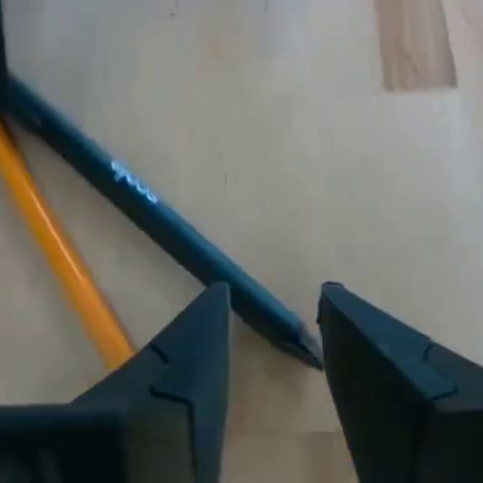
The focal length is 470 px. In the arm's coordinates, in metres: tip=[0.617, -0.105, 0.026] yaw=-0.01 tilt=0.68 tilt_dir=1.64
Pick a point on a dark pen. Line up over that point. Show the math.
Dark pen: pixel (142, 204)
Spot straight below the gripper: (284, 313)
Offset right in the picture ~ -0.040 m
Offset up in the picture ~ 0.033 m
Picture right, in the arm's axes = (cos(yaw), sin(yaw)) = (cos(-0.01), sin(-0.01)) = (1.000, -0.010)
Picture up, in the arm's axes = (-sin(yaw), cos(yaw)) = (0.010, 1.000)
Move = offset right * picture right + offset up * picture up = -0.040 * (1.000, -0.010) + 0.033 * (0.010, 1.000) = (-0.040, 0.033) m
New position = tip + move = (0.617, -0.105) + (-0.040, 0.033) = (0.577, -0.072) m
Distance to move = sqrt((-0.040)**2 + 0.033**2) = 0.052 m
Lined up already (within 0.02 m)? 0.052 >= 0.02, so no
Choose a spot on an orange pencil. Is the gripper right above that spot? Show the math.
Orange pencil: pixel (50, 247)
Spot straight below the gripper: (284, 313)
Offset right in the picture ~ -0.067 m
Offset up in the picture ~ 0.020 m
Picture right, in the arm's axes = (cos(yaw), sin(yaw)) = (cos(-0.01), sin(-0.01)) = (1.000, -0.010)
Picture up, in the arm's axes = (-sin(yaw), cos(yaw)) = (0.010, 1.000)
Move = offset right * picture right + offset up * picture up = -0.067 * (1.000, -0.010) + 0.020 * (0.010, 1.000) = (-0.067, 0.021) m
New position = tip + move = (0.617, -0.105) + (-0.067, 0.021) = (0.550, -0.084) m
Distance to move = sqrt((-0.067)**2 + 0.021**2) = 0.070 m
Lined up (within 0.02 m)? 0.070 >= 0.02, so no
